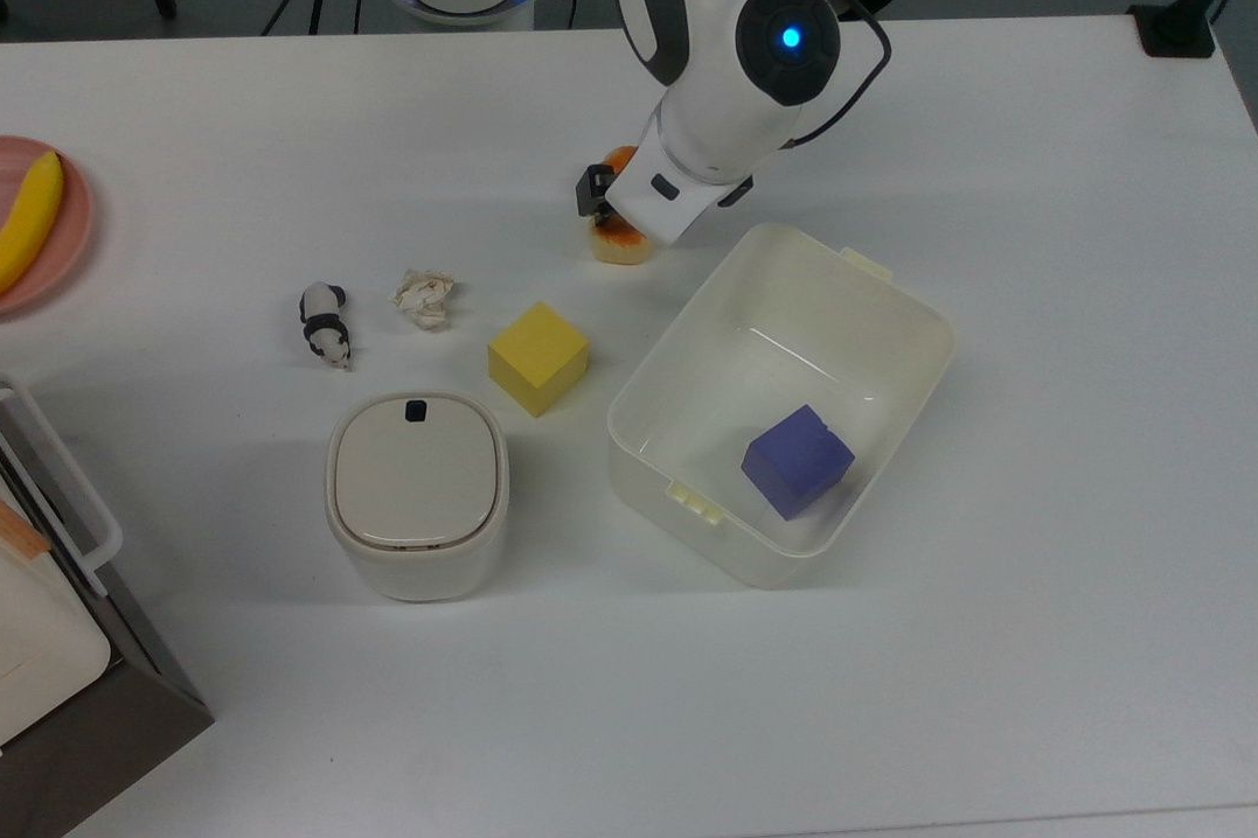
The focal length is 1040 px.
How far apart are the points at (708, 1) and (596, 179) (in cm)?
23.1
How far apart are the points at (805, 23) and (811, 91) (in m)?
0.040
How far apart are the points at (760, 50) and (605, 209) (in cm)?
30.0
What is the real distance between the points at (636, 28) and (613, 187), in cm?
11.2
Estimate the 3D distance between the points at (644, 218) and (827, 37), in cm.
18.4
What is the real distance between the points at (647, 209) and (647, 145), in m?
0.046
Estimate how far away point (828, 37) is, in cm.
63.4
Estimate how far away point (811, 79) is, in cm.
63.4
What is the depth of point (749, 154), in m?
0.695
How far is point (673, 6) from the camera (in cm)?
66.4
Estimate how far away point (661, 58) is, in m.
0.689
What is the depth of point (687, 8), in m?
0.660
